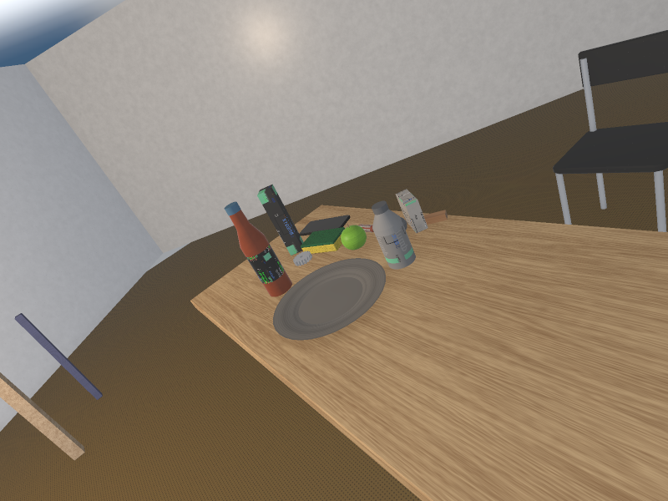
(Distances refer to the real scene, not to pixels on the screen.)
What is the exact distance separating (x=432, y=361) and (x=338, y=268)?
0.364 meters

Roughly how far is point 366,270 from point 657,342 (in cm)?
48.1

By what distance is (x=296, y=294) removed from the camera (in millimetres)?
866

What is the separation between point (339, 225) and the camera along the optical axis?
1.093m

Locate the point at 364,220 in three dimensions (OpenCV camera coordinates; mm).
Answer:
(82, -82, 1071)

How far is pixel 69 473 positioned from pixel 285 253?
2.162 metres

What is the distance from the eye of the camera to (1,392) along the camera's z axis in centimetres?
207.0

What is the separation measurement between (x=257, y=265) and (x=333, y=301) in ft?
0.656

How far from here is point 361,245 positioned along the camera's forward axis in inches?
36.39

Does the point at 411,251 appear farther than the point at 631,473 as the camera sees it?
Yes

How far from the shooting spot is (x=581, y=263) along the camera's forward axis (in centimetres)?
60.0

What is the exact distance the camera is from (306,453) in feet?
5.508

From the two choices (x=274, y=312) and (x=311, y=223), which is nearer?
(x=274, y=312)

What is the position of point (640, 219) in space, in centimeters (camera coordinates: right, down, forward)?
(155.3, -15.9, 201.8)

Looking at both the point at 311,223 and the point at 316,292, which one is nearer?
the point at 316,292

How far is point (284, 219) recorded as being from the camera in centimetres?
102.8

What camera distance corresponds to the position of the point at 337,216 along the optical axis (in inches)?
45.26
